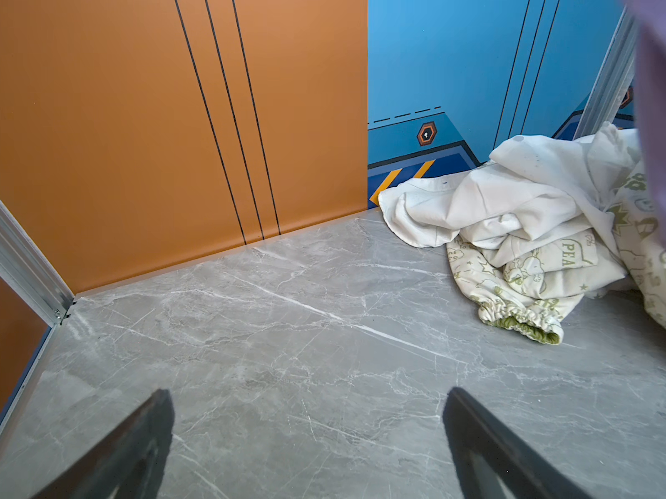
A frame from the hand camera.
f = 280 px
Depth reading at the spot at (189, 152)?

43.8 centimetres

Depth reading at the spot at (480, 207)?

40.6 centimetres

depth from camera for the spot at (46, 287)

43.7 centimetres

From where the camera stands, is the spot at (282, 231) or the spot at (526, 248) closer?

the spot at (526, 248)

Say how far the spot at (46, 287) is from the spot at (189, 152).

32.4 centimetres

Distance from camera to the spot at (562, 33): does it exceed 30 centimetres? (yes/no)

yes

